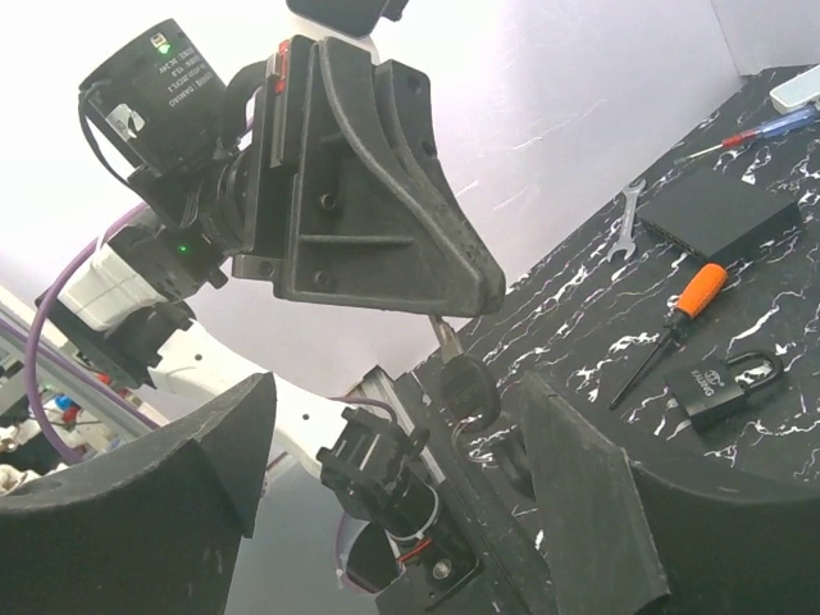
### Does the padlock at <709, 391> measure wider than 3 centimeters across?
Yes

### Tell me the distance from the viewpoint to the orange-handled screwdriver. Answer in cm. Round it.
55

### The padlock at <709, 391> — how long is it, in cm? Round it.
9

